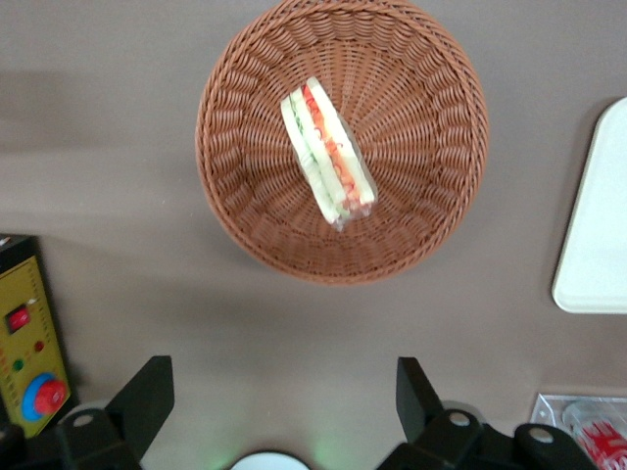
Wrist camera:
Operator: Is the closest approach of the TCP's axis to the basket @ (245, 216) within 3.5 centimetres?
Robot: Nope
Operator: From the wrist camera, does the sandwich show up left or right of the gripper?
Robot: Right
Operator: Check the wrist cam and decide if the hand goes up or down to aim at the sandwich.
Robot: Up
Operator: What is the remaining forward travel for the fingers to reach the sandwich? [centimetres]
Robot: Approx. 19.8 centimetres
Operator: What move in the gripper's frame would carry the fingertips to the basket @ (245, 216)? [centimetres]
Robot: 6.6 centimetres left / 3.3 centimetres up / 27.6 centimetres forward
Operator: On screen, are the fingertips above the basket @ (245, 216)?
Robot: Nope
